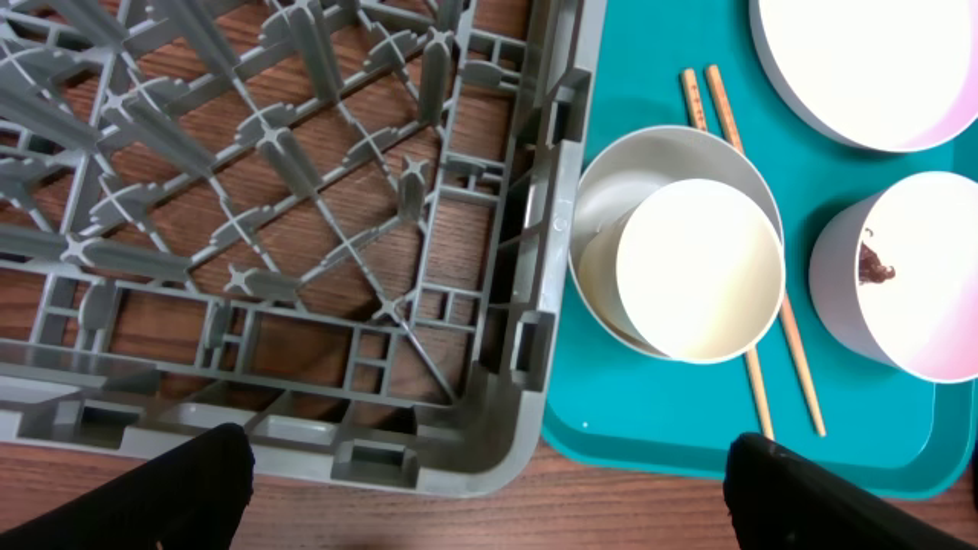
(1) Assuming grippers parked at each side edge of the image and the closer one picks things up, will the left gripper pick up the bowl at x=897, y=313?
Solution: no
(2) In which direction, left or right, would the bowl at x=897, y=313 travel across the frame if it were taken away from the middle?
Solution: right
